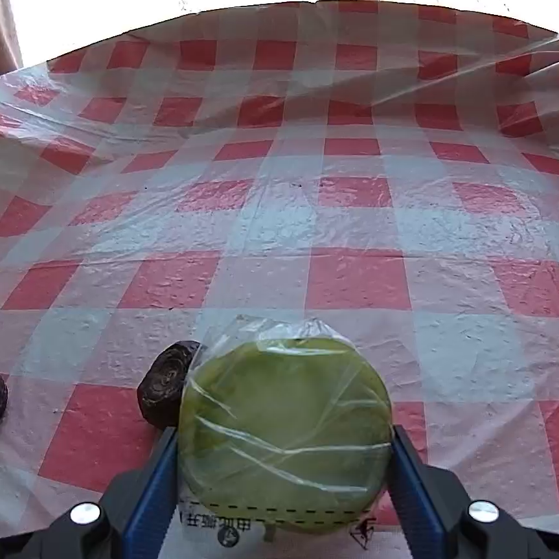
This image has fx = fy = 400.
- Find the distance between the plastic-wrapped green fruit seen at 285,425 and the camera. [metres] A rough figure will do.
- The camera is separated from the plastic-wrapped green fruit seen at 285,425 by 0.10 m.
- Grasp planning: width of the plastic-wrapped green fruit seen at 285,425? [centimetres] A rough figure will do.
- The physical width of the plastic-wrapped green fruit seen at 285,425 comes out to 6 cm.
